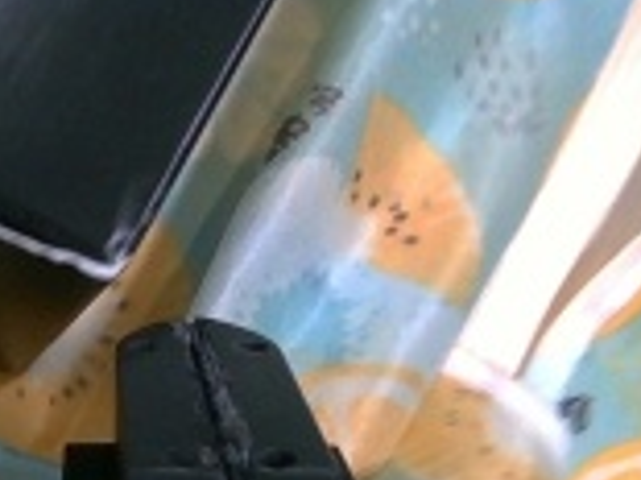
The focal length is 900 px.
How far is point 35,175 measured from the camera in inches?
4.02

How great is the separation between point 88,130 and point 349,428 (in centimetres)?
5.5

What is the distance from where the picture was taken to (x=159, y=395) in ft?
0.286

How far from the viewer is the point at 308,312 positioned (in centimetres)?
12.7

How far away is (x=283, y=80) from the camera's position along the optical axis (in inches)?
5.71

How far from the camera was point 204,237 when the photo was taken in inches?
4.91

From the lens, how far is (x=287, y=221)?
123 mm

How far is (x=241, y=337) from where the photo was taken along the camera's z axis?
0.102 m

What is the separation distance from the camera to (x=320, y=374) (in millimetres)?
126

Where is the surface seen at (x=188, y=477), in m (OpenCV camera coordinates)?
(-0.011, 0.020, 0.075)

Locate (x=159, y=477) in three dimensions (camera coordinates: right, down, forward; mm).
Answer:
(-14, 20, 75)

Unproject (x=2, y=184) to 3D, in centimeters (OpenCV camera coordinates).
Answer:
(-3.7, -0.7, 10.0)

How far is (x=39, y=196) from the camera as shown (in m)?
0.102
